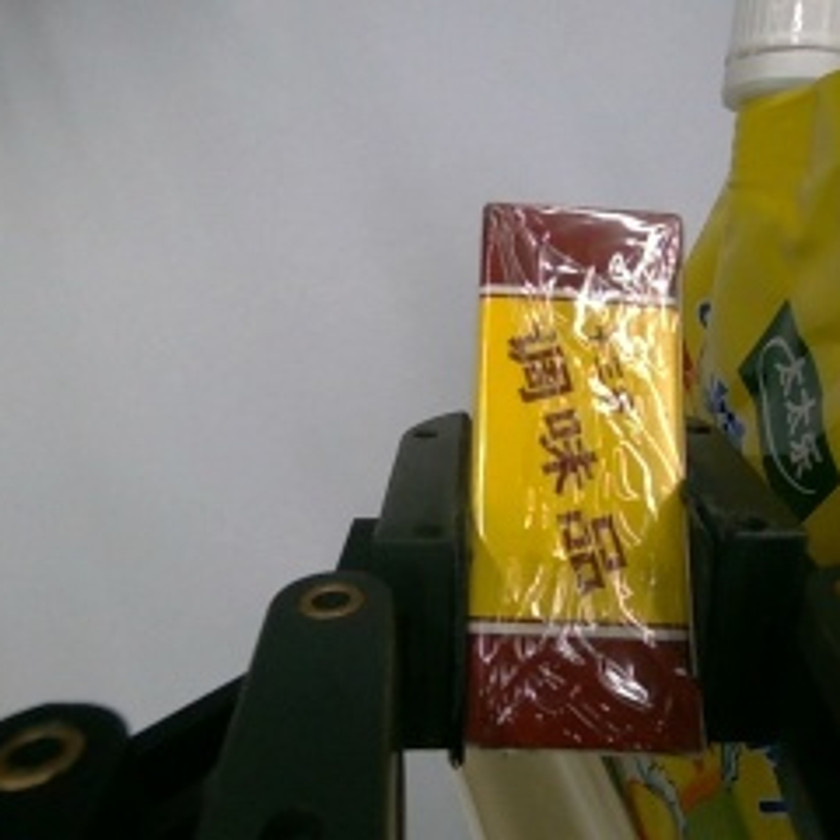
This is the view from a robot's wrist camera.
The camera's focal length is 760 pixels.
Query: To move the yellow seasoning pouch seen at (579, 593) farther from the middle of the picture, which way would it have to go, right or left?
Result: right
Query: As a diptych made by cutting this image in two, which panel shows the yellow seasoning pouch, right or left?
Result: right
